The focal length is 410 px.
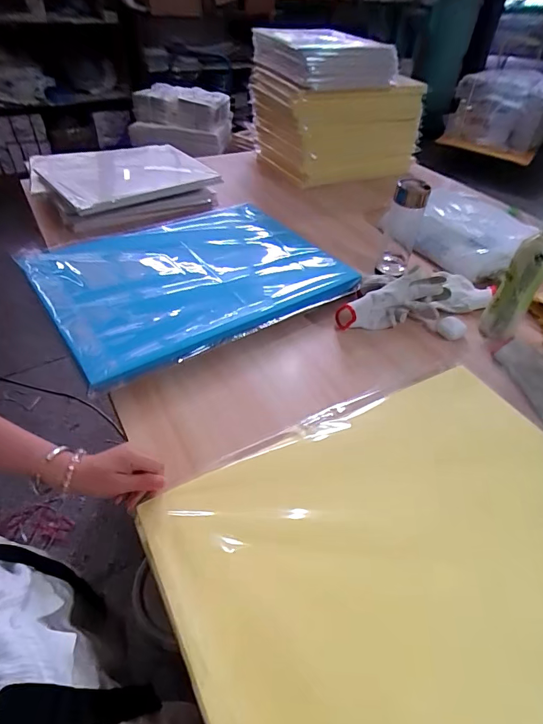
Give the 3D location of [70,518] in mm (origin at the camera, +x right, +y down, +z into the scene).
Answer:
(-634, 498, 1276)

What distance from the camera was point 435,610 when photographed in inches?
14.82

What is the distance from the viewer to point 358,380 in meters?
0.66

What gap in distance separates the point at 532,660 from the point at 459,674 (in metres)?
0.07

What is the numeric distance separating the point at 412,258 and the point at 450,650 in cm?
78.0

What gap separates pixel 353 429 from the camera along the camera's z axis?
0.56m

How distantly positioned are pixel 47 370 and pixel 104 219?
0.98m

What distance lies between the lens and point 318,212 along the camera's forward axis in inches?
48.66

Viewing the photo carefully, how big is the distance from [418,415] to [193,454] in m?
0.32

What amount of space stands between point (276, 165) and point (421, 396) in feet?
3.42

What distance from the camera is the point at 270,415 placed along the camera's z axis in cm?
60.5

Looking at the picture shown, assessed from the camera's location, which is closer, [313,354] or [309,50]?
[313,354]

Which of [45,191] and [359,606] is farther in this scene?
[45,191]

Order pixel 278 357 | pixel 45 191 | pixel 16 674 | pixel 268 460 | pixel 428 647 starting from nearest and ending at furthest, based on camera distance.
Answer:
pixel 16 674
pixel 428 647
pixel 268 460
pixel 278 357
pixel 45 191

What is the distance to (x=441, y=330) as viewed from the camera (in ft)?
2.46

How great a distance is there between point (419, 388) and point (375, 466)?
0.564ft

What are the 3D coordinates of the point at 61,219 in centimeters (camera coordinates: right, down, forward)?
(-49.2, -33.1, 96.8)

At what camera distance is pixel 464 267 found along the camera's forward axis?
946mm

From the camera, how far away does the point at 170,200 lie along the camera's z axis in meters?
1.02

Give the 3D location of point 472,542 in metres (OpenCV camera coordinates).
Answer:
(0.216, 0.195, 0.432)

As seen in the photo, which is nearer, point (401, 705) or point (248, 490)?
point (401, 705)

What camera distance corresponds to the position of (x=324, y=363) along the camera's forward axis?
0.69m

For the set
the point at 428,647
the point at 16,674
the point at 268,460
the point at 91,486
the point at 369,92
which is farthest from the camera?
the point at 369,92
